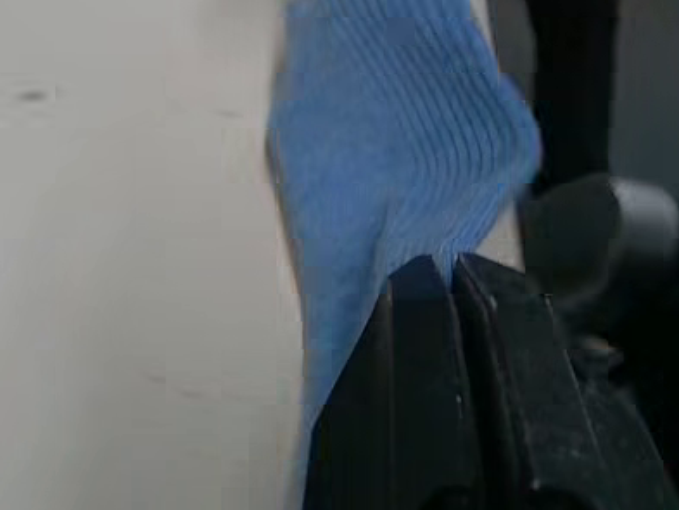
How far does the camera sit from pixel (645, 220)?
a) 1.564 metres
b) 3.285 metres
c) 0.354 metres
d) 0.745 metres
c
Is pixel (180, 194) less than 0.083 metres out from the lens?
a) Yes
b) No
b
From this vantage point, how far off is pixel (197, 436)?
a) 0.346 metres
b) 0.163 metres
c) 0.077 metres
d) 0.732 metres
b
